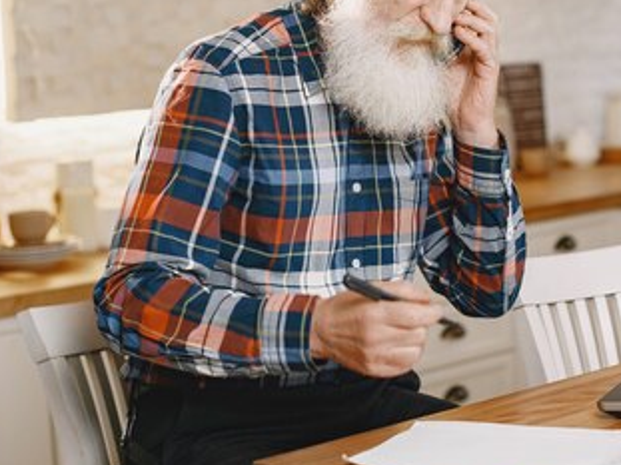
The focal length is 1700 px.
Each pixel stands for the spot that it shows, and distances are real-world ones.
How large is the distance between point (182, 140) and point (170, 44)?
2.09 m

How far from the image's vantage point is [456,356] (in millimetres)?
4459

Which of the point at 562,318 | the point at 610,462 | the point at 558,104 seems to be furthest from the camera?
the point at 558,104

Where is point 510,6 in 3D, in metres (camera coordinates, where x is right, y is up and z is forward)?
(0.68, 0.77, 5.74)

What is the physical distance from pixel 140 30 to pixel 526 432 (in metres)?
2.53

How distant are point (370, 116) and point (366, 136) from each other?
107 mm

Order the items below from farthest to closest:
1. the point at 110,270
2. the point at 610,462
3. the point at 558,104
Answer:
the point at 558,104 > the point at 110,270 > the point at 610,462

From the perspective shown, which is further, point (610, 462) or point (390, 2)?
point (390, 2)

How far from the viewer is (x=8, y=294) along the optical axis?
3.60 metres

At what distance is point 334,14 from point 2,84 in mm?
1886

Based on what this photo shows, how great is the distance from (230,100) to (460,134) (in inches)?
15.5

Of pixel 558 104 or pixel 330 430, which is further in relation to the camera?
pixel 558 104

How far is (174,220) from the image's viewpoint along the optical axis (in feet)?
7.76

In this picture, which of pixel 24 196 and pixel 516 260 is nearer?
pixel 516 260

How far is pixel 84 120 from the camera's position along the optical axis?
14.8 feet

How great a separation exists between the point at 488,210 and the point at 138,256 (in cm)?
62

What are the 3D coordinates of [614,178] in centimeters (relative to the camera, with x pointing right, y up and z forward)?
(95, 17, 531)

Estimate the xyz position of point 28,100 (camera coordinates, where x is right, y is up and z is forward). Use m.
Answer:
(-0.71, 0.33, 4.27)

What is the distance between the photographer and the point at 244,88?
252 centimetres

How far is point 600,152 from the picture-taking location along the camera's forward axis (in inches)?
234

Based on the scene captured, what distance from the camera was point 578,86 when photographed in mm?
5999

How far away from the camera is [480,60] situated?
2.61 meters

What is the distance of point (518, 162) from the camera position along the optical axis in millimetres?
5574
